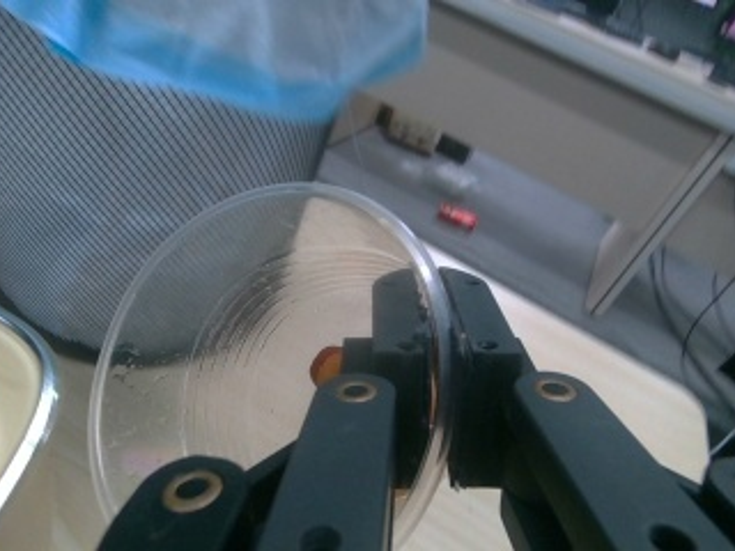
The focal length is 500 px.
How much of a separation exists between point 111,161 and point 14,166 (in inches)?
1.66

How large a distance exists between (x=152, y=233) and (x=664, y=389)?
422 mm

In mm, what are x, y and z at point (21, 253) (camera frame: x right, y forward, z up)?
(-168, 245, 11)

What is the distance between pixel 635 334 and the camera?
1572 mm

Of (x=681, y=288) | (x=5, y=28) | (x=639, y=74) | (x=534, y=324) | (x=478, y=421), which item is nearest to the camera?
(x=478, y=421)

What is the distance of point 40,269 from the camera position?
247 millimetres

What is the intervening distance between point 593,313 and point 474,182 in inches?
29.16

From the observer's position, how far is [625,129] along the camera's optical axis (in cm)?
130.0

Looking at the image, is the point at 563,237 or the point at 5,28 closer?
the point at 5,28

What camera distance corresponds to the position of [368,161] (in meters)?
1.925

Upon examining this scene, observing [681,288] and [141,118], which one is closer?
[141,118]

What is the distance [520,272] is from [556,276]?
15.1 centimetres

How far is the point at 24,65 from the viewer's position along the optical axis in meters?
0.179

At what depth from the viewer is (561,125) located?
1372 mm

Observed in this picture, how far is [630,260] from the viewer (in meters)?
1.460

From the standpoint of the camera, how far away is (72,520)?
0.232 meters

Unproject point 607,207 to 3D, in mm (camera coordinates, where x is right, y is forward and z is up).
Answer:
(690, 1417, 194)

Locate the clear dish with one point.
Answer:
(237, 345)
